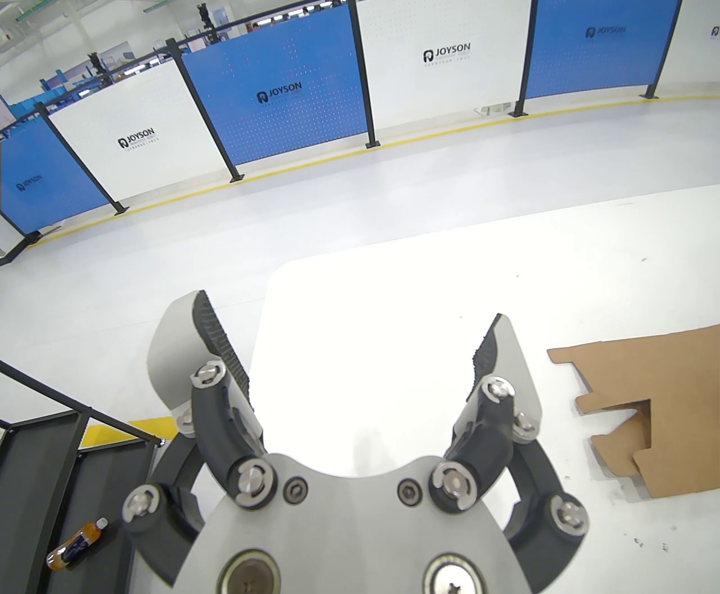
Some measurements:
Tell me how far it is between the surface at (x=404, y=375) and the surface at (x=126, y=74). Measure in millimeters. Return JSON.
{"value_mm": 3182}
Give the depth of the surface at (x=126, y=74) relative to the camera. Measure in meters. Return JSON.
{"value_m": 1.98}
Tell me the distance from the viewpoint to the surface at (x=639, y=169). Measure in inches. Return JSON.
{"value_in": 64}
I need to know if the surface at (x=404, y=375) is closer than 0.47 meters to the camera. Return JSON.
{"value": true}
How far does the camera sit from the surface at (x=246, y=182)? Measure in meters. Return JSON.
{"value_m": 2.59}
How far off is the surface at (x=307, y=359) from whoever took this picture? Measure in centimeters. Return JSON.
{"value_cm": 34}
